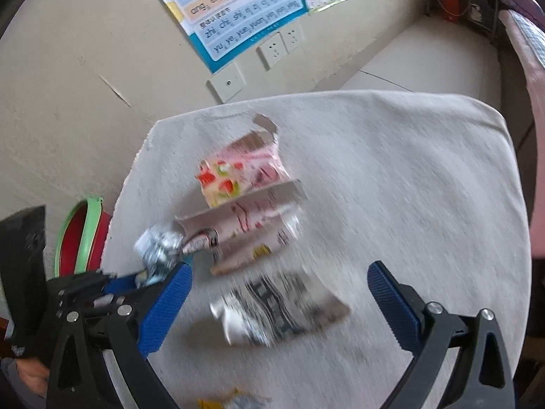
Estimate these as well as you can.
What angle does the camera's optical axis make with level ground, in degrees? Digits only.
61
